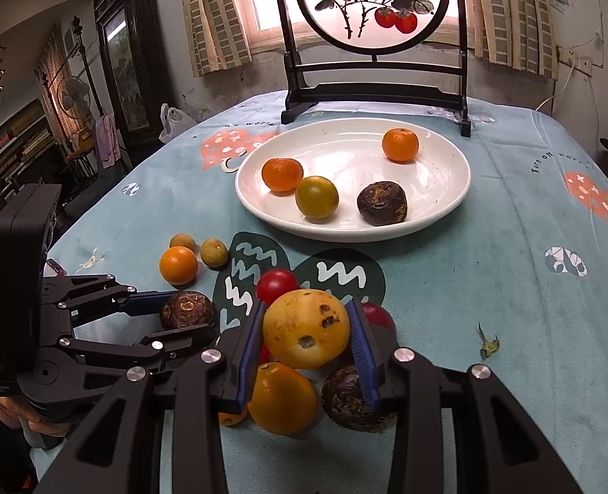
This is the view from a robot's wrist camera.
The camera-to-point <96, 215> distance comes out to 0.353 m.
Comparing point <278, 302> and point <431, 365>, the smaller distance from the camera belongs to point <431, 365>.
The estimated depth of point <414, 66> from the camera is 0.361 m.
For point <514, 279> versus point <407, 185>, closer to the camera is point <514, 279>.
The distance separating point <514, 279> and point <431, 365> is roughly 0.155 m.
